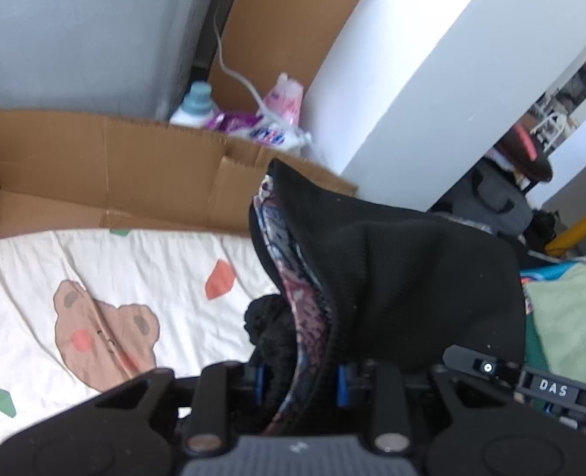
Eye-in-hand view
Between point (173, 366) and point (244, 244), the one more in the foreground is point (173, 366).
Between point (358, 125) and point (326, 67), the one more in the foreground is point (358, 125).
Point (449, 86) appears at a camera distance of 44.1 centimeters.
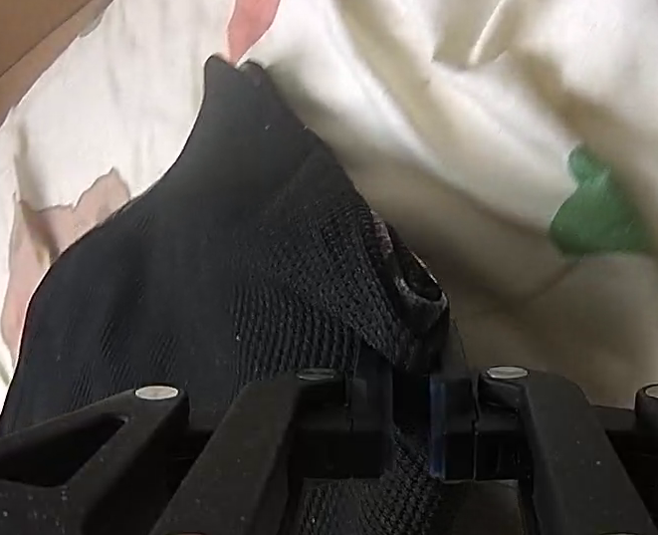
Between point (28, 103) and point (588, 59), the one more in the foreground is point (588, 59).
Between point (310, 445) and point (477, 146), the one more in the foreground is point (310, 445).
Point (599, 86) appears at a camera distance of 19.8 centimeters.
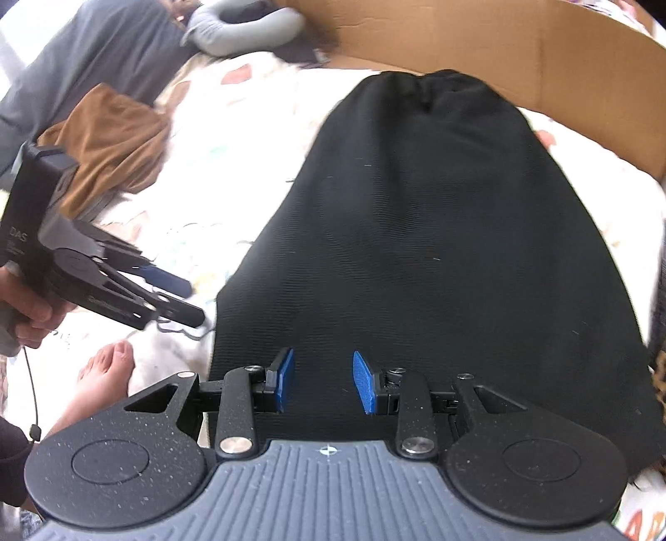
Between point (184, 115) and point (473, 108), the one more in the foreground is point (473, 108).
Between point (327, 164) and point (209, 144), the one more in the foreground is point (327, 164).
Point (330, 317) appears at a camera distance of 24.1 centimeters.
